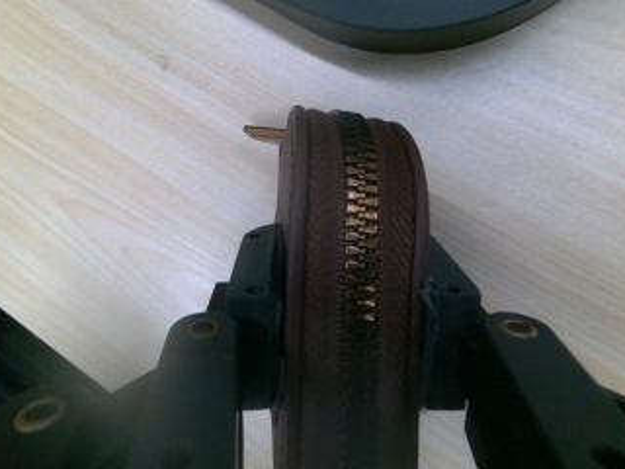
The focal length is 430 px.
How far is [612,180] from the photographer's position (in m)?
0.138

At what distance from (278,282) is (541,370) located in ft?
0.158

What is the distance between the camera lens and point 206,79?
16.5 cm

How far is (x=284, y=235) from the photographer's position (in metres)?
0.102

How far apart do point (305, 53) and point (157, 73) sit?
63 mm

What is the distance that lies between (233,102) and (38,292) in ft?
0.455

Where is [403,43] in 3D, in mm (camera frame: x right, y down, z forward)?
(28, -59, 133)

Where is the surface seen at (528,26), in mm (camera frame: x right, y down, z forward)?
(68, -66, 136)

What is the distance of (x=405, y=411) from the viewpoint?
0.081m

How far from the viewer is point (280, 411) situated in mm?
84

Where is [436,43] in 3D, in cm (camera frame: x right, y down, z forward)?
(3.9, -5.9, 13.3)

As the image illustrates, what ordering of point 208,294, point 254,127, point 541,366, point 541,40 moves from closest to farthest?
point 541,366, point 541,40, point 254,127, point 208,294

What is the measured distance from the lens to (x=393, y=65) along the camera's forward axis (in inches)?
5.82

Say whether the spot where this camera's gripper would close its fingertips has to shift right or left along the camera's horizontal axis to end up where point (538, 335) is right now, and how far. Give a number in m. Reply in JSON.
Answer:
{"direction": "right", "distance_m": 0.033}

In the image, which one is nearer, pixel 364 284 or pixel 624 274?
pixel 364 284

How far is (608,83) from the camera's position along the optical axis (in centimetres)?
13.4

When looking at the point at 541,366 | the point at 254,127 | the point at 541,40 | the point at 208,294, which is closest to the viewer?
the point at 541,366

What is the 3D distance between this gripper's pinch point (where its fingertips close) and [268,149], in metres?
0.068

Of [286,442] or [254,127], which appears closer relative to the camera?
[286,442]

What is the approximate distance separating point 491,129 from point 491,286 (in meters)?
0.054

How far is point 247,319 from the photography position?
0.078 m

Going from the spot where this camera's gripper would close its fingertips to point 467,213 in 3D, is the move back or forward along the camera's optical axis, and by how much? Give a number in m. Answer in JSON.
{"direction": "forward", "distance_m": 0.037}

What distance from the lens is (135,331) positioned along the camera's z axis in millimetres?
194

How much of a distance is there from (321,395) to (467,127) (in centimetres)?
10.7

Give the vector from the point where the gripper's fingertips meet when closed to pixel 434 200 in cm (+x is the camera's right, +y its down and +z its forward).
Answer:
(3.8, -1.8, 3.9)

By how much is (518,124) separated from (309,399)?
0.114m

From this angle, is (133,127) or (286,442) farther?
(133,127)
